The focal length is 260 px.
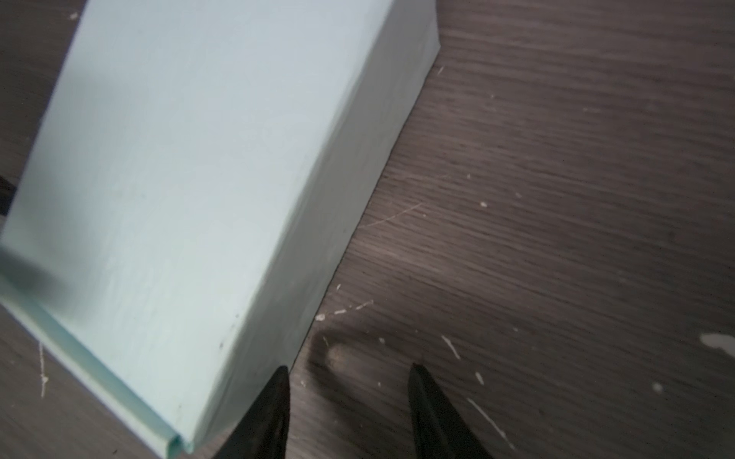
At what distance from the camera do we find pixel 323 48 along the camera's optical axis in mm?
71

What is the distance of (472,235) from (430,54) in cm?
6.5

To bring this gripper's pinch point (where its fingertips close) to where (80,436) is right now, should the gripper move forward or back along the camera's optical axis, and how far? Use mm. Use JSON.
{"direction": "forward", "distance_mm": 42}

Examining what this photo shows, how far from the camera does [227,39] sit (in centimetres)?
8.0

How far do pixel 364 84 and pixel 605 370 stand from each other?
0.376 ft

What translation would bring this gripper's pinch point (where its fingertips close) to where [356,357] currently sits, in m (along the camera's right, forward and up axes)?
(0.003, 0.009, 0.003)

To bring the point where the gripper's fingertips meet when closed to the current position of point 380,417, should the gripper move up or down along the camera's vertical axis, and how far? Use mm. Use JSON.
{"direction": "down", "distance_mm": 17}

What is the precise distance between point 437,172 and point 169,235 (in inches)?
3.70

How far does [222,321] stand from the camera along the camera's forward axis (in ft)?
0.24

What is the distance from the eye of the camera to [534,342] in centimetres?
8.9

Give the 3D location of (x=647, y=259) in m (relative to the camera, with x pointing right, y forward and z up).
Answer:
(0.096, 0.083, -0.008)

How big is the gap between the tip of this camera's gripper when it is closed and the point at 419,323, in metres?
0.03

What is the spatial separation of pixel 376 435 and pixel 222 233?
0.299 feet

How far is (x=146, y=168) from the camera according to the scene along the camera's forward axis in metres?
0.08

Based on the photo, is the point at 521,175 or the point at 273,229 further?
the point at 521,175

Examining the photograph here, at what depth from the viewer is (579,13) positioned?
0.09 metres

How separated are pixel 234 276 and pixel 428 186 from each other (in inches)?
2.90

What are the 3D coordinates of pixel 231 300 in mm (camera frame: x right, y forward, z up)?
(-34, 72, -18)

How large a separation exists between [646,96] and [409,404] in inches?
5.04

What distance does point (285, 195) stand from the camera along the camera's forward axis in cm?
7.1

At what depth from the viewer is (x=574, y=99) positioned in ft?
0.29

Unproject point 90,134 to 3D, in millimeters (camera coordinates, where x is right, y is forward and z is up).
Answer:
(-92, 91, 32)

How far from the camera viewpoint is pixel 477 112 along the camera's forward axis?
0.10 m
